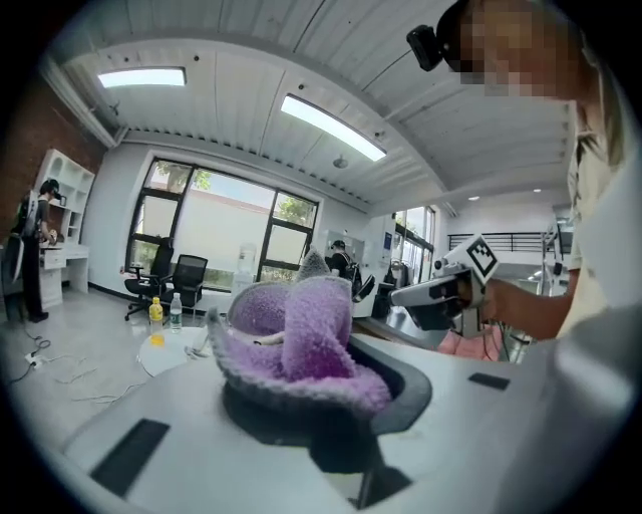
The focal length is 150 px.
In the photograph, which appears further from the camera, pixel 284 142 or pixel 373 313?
pixel 373 313

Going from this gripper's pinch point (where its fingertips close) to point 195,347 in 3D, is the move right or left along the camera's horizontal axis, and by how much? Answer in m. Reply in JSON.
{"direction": "left", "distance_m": 0.641}

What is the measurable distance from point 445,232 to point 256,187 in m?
8.53

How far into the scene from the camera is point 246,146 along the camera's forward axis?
2084 mm

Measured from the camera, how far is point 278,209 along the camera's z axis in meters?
3.02

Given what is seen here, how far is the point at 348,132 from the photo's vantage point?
4.139ft

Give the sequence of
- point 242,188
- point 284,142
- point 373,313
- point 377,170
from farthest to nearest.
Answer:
1. point 373,313
2. point 242,188
3. point 377,170
4. point 284,142

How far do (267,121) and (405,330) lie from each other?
160.42 inches

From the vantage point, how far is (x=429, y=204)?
8.123 ft

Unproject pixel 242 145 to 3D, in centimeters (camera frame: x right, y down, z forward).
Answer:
(-140.4, -195.8, 205.1)

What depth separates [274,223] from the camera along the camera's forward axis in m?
2.98

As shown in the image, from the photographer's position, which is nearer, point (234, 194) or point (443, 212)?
point (234, 194)

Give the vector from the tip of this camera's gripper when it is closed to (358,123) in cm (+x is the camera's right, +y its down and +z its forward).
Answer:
(41.1, -169.9, 134.9)

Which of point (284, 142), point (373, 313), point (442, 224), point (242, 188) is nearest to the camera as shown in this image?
point (284, 142)

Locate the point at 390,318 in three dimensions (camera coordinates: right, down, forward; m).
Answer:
(1.535, 1.380, 3.201)

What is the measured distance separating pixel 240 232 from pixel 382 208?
3.16 meters

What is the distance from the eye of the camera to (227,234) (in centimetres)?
258.6

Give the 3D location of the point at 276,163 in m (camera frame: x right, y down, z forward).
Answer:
(-0.899, -1.808, 2.506)

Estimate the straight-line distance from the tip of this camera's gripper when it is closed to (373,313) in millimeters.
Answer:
3708

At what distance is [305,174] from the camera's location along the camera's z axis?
2.80 metres

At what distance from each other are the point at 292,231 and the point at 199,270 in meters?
1.92

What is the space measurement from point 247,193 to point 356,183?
7.293ft

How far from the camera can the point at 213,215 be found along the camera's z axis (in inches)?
95.78

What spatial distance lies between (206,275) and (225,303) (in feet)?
2.33

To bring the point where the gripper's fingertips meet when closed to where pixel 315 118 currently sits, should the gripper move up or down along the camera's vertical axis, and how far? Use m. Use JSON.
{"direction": "up", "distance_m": 1.414}

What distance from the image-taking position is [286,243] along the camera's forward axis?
3148mm

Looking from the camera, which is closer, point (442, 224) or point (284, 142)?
point (284, 142)
